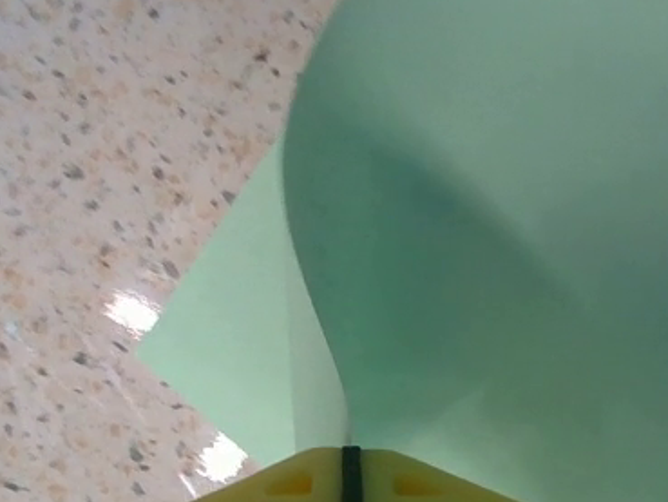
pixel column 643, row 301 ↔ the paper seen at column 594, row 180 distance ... 2 cm
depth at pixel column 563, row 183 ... 12 cm
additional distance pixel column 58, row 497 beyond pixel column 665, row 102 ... 4 cm
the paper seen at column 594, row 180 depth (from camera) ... 12 cm
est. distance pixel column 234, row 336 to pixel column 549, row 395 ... 6 cm
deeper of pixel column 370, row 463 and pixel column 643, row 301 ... Pixel column 643, row 301
